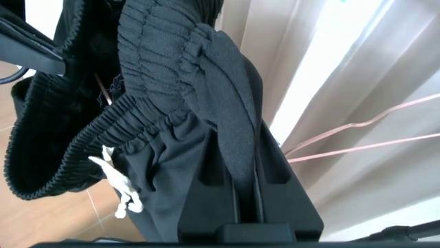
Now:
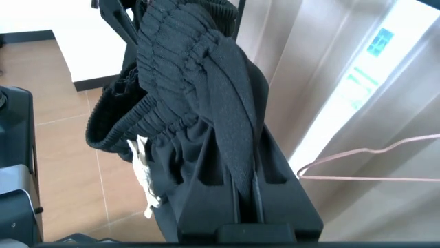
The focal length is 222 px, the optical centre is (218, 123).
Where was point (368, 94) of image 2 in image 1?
[346, 44]
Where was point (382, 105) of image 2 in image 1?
[362, 54]
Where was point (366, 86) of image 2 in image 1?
[344, 35]
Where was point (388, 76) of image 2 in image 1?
[366, 21]
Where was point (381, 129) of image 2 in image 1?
[363, 80]
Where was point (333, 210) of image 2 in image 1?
[321, 166]
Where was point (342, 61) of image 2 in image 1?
[316, 10]
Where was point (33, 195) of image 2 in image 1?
out of view
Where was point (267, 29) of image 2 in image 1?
out of view
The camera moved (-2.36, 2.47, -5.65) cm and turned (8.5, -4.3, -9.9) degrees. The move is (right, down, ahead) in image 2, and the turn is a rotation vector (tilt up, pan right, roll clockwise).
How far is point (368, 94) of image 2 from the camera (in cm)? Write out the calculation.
Match in image 1: (346, 44)
Lens distortion: small
Corrected for the turn = (346, 44) rotated by (-8.5, 4.3, 9.9) degrees = (374, 101)
Parallax in y = 101 - 94 = 7 px, too small to triangulate
Estimated depth ≈ 61.3 cm
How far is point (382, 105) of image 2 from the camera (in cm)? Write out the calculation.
Match in image 1: (362, 54)
Lens distortion: small
Corrected for the turn = (362, 54) rotated by (-8.5, 4.3, 9.9) degrees = (390, 113)
Parallax in x = 390 - 382 = 8 px, too small to triangulate
Estimated depth ≈ 58.8 cm
